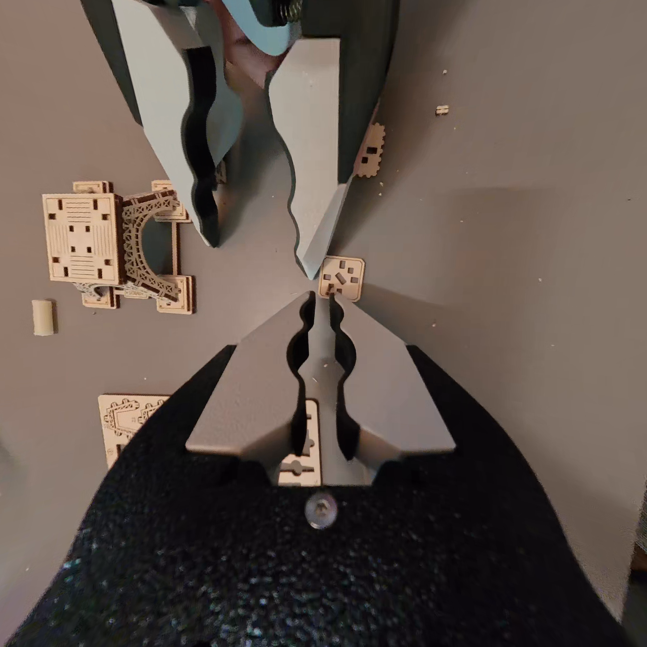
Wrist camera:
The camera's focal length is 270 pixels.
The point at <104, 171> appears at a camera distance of 0.180 m.
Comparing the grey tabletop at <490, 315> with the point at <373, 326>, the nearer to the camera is the point at <373, 326>.
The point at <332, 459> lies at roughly 0.180 m from the camera.
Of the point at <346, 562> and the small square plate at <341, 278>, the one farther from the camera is the small square plate at <341, 278>.
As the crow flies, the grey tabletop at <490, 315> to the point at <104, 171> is 0.259 m.
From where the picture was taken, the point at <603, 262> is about 0.140 m away.
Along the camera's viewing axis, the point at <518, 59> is 0.135 m out.
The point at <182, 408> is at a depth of 0.074 m.
